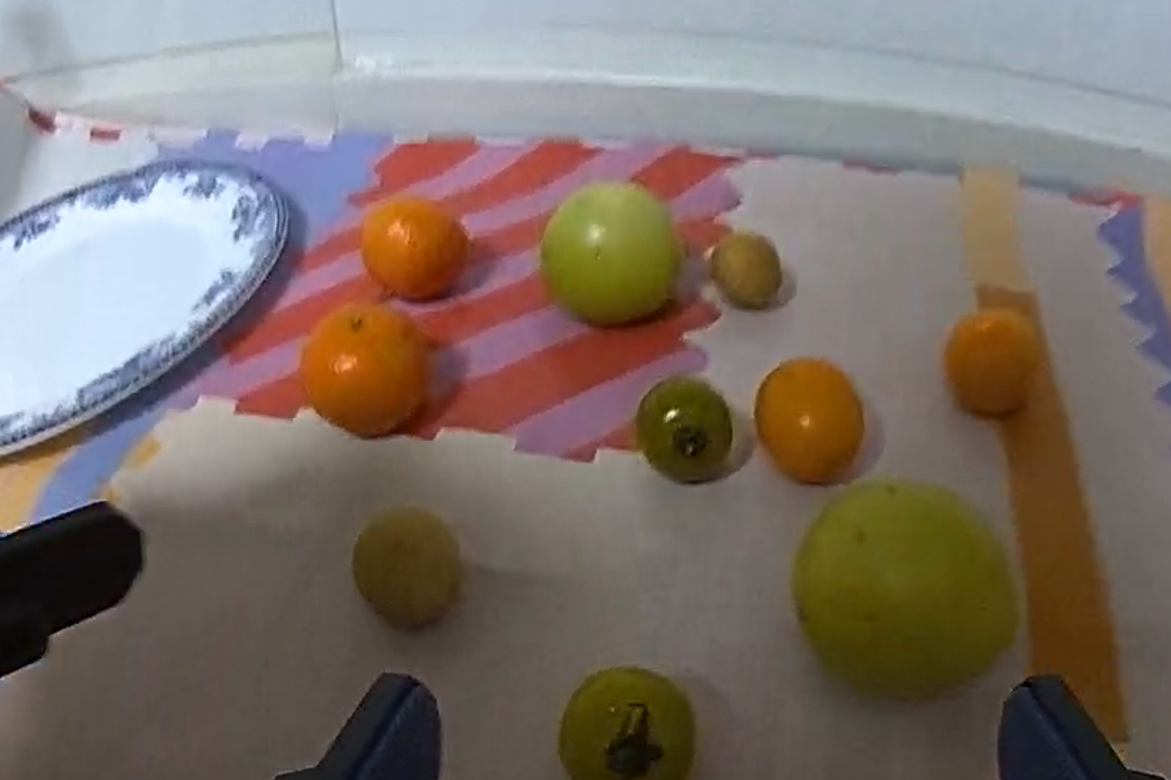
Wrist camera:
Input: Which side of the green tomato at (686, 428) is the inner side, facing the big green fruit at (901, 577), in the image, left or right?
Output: right
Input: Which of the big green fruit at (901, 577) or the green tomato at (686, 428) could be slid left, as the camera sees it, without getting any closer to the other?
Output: the green tomato
